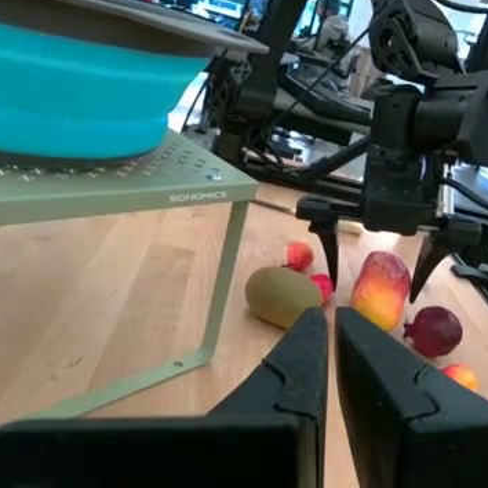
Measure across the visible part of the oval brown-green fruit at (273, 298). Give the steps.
True size ~ 5.8 cm
Opposite edges: (253, 313), (305, 276)
Apparent size = sqrt((305 - 253)**2 + (313 - 276)**2) = 64 px
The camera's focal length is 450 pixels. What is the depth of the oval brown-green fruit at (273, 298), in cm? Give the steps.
Distance from the camera = focal length * true size / apparent size = 450 * 5.8 / 64 = 40.8 cm
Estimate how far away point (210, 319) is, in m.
0.340
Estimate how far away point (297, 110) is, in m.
1.142
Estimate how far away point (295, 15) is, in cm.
62.5
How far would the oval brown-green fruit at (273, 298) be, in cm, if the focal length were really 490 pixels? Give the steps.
Distance from the camera = focal length * true size / apparent size = 490 * 5.8 / 64 = 44.4 cm
